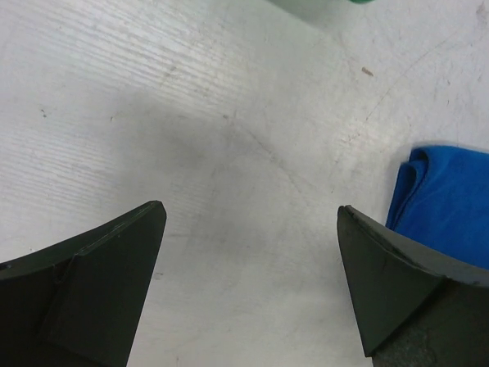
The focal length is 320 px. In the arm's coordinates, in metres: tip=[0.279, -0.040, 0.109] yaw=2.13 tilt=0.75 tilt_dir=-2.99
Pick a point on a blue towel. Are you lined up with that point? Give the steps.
Blue towel: pixel (457, 202)
Spot straight below the gripper: (210, 171)
Offset right in the image ~ 0.246 m
Offset up in the image ~ -0.046 m
Image right, in the arm's axes = (cos(yaw), sin(yaw)) = (cos(2.13), sin(2.13)) = (-0.531, 0.848)
Image up, in the arm's axes = (-sin(yaw), cos(yaw)) = (-0.848, -0.531)
Move = offset right * image right + offset up * image up = 0.246 * (-0.531, 0.848) + (-0.046) * (-0.848, -0.531) = (-0.092, 0.233) m
Goal = tip + move = (0.279, -0.040) + (-0.092, 0.233) = (0.187, 0.193) m
Distance to move = sqrt((-0.092)**2 + 0.233**2) = 0.251 m
Lined up (within 0.02 m)? 0.251 >= 0.02, so no
